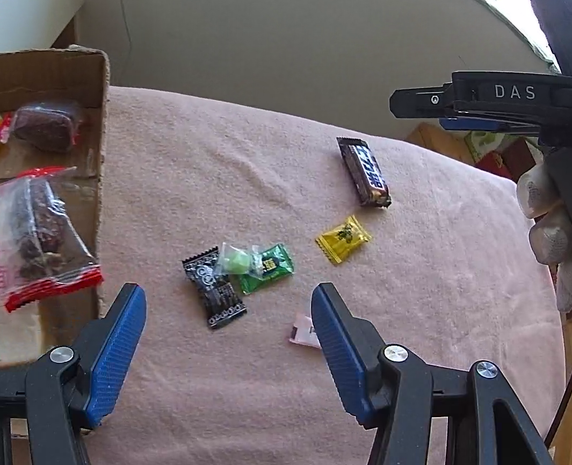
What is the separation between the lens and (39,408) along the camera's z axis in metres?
0.048

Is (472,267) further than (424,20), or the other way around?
(424,20)

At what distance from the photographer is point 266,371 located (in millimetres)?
214

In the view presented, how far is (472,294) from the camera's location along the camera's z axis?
1.064ft

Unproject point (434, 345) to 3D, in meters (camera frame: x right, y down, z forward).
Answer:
(0.143, 0.107, 0.278)

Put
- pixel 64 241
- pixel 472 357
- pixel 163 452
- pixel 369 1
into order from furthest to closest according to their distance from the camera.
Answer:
pixel 369 1
pixel 472 357
pixel 163 452
pixel 64 241

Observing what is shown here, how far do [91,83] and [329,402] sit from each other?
1.021 feet

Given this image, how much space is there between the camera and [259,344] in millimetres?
220

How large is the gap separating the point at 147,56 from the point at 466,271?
0.734m

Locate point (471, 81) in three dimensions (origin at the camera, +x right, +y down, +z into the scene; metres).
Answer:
(0.092, -0.067, 0.128)

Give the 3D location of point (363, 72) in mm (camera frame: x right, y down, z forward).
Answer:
(207, -389, 740)

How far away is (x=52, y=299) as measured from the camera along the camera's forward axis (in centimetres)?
15.8

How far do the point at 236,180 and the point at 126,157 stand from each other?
3.67 inches

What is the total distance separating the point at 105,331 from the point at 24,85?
251 millimetres

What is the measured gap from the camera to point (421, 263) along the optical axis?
0.313 meters

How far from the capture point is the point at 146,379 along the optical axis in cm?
17.9

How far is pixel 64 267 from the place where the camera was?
13.0 cm

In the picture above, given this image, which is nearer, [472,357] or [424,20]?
[472,357]

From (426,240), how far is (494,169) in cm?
79.8

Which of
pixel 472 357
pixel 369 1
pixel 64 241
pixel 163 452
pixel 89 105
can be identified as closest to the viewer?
pixel 64 241

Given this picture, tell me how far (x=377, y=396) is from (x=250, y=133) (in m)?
0.267

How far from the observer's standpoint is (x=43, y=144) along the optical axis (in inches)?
7.47

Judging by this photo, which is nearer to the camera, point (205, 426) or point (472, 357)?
point (205, 426)
